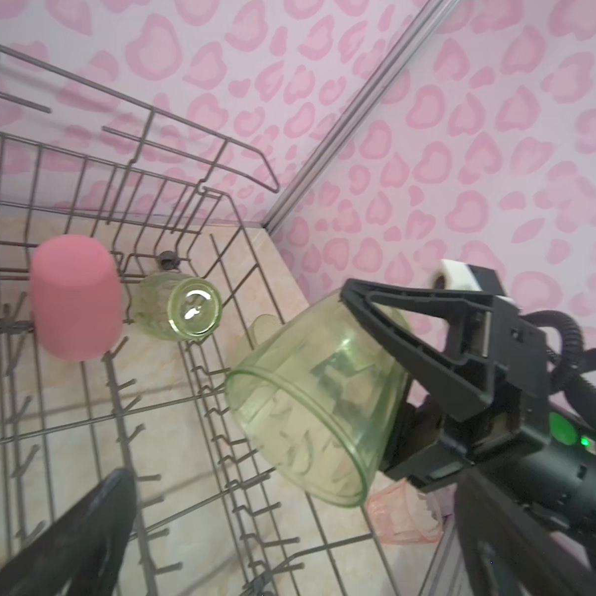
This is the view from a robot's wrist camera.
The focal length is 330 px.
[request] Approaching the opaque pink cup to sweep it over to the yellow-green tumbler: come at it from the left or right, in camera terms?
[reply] left
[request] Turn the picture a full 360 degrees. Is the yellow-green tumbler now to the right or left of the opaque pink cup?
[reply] right
